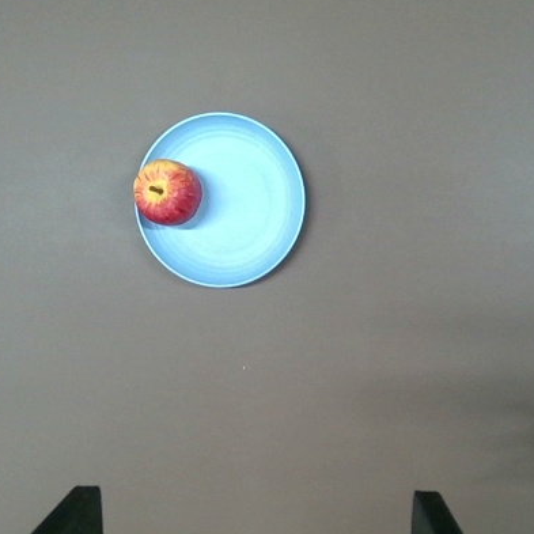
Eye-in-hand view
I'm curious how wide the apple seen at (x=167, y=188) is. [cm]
Around 7.5cm across.
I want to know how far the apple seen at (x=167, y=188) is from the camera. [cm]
I'd say 57.5cm.
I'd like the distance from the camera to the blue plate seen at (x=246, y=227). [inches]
24.8in from the camera.
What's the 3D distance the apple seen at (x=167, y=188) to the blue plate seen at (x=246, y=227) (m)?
About 0.104m, straight-line.
